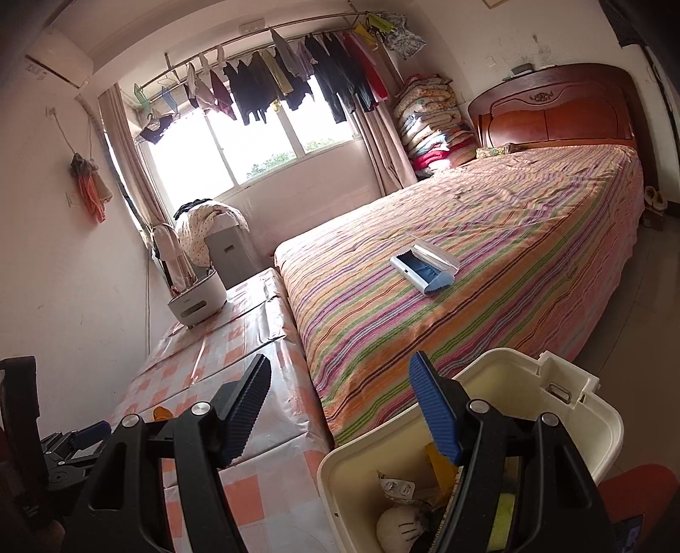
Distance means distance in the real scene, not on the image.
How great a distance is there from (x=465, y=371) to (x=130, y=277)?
1.54 m

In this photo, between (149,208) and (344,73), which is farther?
(344,73)

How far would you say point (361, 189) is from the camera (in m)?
2.80

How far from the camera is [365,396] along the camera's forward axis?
0.29 meters

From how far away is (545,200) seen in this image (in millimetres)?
485

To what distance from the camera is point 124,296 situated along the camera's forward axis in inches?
38.20

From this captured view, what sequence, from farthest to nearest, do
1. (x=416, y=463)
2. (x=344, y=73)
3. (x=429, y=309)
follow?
(x=344, y=73)
(x=429, y=309)
(x=416, y=463)

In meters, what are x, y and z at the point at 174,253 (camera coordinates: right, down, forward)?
(-1.105, -0.239, 1.488)

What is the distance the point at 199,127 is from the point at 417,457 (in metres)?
3.15

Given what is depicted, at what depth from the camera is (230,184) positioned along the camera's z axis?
7.937 feet

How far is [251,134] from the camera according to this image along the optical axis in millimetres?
2356

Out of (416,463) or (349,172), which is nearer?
(416,463)

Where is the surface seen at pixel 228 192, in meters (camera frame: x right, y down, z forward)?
(-1.161, -1.008, 2.413)

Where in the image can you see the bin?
(595, 430)

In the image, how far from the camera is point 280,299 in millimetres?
687

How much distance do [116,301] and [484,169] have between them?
2.04 m

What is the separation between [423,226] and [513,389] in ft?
1.73

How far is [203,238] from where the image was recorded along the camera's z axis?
1.92m
